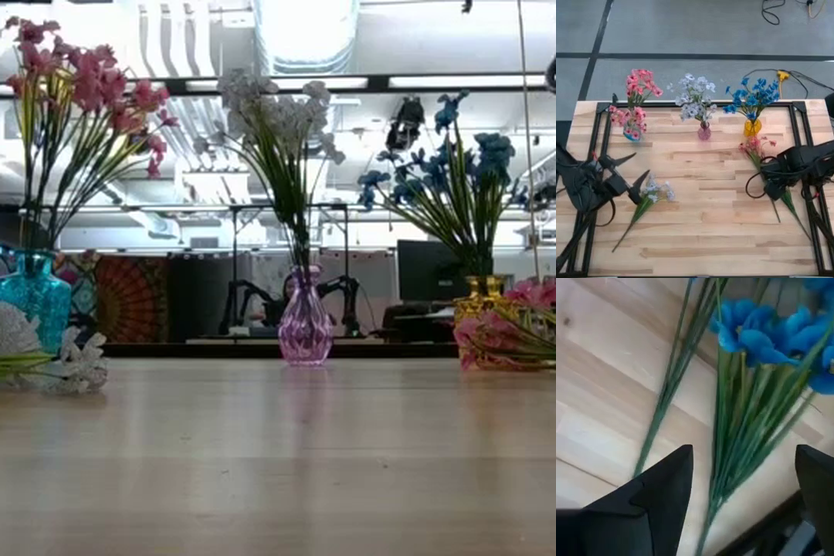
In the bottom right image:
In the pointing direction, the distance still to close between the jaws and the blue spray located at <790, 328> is 0.02 m.
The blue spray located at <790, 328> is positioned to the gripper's right.
